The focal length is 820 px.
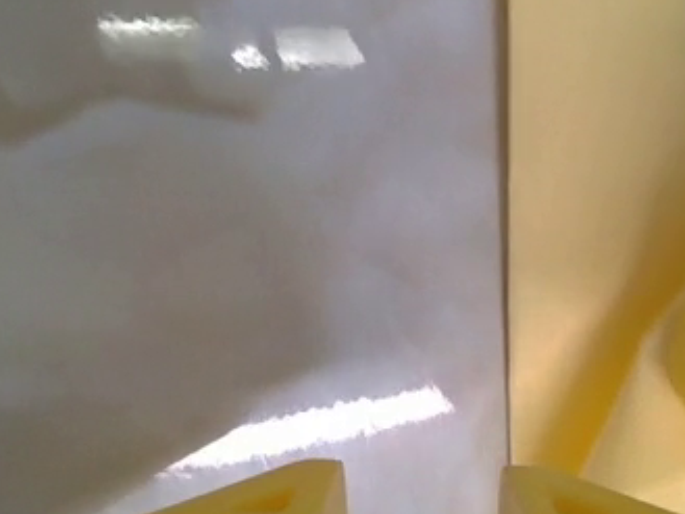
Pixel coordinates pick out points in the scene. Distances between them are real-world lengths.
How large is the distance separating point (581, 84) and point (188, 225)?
6.0cm

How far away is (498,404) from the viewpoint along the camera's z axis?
0.412ft

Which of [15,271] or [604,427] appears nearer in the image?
[15,271]

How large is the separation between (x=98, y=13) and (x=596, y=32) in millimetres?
68

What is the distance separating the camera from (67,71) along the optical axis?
0.088m

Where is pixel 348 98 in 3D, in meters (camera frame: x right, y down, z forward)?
(0.001, -0.020, 0.102)

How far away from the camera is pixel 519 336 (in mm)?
123

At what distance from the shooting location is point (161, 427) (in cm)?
10.4

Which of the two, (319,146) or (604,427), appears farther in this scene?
(604,427)

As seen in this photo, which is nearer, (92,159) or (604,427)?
(92,159)

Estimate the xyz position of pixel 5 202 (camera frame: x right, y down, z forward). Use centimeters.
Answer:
(-3.5, -0.6, 9.0)

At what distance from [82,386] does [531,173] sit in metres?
0.066

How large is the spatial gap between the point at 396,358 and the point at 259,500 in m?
0.037

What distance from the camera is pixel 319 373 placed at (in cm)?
11.1

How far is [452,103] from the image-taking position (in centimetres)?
10.8

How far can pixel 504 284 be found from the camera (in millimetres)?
120

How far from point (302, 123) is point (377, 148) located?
0.036ft

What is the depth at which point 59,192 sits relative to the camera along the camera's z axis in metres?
0.092

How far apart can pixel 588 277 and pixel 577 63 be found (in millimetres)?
34

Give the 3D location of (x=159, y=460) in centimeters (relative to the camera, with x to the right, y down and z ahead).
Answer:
(-2.2, 2.5, 10.5)

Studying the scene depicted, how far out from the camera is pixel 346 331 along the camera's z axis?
11.1 cm
